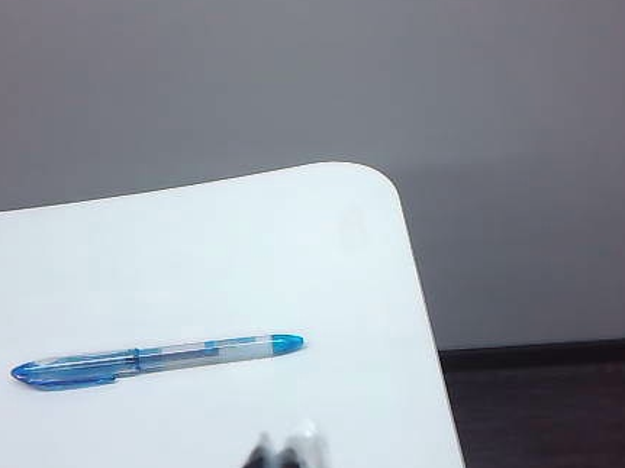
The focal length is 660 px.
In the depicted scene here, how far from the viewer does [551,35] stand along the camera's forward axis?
74.5 cm

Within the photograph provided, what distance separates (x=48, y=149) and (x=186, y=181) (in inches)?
6.93

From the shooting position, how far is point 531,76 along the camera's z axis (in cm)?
77.9

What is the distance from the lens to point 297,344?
36.1cm

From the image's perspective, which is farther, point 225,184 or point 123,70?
point 123,70

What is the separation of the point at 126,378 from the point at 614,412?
97.6 cm

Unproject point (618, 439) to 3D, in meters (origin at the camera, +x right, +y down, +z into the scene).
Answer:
(0.490, 0.329, 1.063)

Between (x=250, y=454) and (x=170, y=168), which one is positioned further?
(x=170, y=168)

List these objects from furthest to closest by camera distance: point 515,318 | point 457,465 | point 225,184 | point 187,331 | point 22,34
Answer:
point 515,318 > point 22,34 > point 225,184 > point 187,331 > point 457,465

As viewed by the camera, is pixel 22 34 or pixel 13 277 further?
pixel 22 34

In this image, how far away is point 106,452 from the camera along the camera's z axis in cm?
32.4

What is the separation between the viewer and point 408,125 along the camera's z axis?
0.825 meters

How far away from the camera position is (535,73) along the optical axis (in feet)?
2.545

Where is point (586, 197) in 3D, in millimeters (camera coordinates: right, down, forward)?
(376, -50, 897)

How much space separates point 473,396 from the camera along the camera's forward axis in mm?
1140

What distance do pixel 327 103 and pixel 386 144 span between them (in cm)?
9.7

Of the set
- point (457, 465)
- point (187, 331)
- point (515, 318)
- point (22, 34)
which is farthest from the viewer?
point (515, 318)

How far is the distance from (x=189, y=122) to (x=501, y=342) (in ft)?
2.043

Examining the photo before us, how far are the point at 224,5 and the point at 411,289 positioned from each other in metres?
0.469

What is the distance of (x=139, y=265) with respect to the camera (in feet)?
1.394

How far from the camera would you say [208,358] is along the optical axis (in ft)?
1.183

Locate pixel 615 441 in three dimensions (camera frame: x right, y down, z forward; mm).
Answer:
(485, 331, 1062)

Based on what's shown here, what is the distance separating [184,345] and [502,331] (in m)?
0.802
